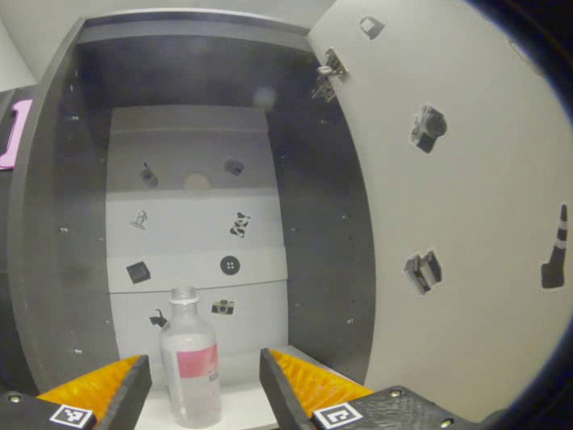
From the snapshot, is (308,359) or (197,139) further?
(197,139)

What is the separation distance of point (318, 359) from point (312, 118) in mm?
502

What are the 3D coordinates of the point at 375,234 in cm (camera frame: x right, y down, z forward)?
(11.6, 2.6, 32.0)

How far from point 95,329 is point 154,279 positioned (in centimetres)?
17.9

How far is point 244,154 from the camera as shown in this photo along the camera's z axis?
60.6 cm

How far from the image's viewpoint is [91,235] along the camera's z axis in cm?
34.6

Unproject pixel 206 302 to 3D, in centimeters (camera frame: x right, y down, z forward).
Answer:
(-15.5, 20.6, 48.7)

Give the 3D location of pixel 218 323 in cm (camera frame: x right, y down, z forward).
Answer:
(-12.8, 26.0, 48.6)

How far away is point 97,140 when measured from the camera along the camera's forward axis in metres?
0.391

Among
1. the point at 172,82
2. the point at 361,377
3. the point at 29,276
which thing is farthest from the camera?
the point at 172,82

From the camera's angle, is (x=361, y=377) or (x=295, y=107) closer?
(x=361, y=377)

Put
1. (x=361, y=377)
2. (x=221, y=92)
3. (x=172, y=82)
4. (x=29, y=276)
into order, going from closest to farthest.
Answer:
(x=29, y=276)
(x=361, y=377)
(x=172, y=82)
(x=221, y=92)

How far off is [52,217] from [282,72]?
1.686ft

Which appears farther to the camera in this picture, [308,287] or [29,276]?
[308,287]

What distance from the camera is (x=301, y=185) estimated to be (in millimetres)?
506

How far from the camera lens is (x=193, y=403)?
208 millimetres

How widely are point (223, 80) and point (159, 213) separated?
362 millimetres

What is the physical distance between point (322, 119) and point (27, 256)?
0.460 meters

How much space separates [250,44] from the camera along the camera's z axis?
36.6 centimetres

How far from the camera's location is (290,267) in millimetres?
553

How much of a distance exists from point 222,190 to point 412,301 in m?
0.454

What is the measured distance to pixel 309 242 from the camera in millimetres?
488

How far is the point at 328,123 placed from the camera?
0.400 metres
